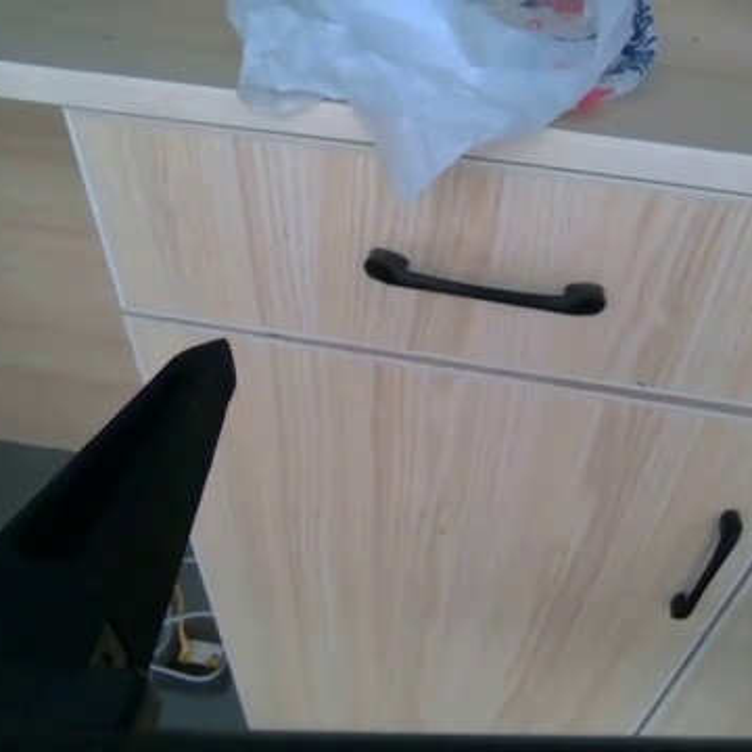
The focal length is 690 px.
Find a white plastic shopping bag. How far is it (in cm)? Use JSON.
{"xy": [456, 72], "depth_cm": 27.6}
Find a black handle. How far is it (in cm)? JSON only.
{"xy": [581, 301], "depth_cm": 35.5}
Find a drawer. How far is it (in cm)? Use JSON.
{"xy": [247, 218], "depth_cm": 36.4}
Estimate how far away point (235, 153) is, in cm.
34.0
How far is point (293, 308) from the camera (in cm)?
40.0
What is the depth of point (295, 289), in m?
0.391
